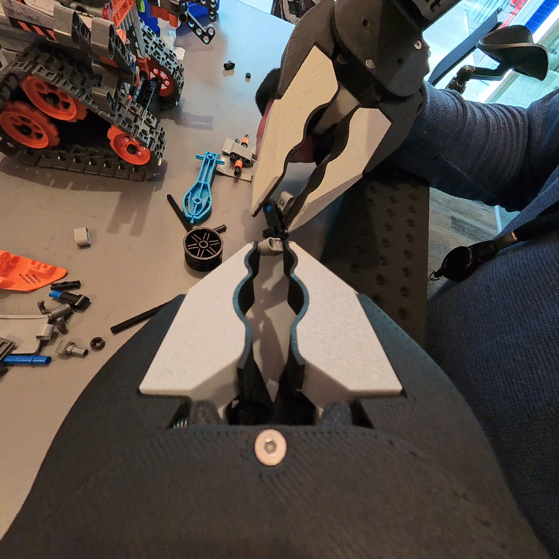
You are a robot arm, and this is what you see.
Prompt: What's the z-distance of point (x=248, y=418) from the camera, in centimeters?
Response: 16.4

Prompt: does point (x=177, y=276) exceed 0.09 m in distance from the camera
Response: Yep.

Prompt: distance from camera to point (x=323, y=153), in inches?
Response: 7.3

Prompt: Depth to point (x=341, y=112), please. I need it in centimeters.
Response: 17.4

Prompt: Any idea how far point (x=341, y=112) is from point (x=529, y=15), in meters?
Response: 4.755

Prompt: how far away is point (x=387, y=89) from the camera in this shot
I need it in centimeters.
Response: 15.6

